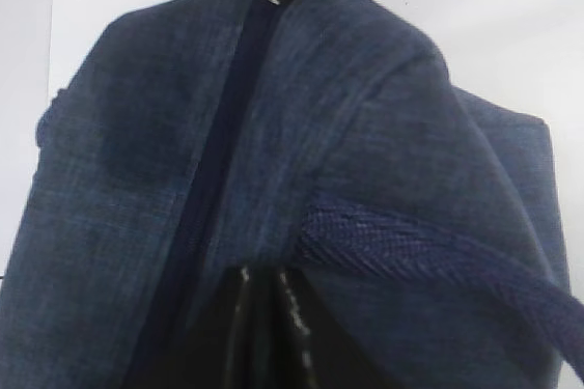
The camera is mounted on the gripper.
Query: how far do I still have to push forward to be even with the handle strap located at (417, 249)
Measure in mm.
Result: 13 millimetres
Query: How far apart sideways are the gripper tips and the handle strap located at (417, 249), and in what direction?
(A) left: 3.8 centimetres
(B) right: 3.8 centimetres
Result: (B)
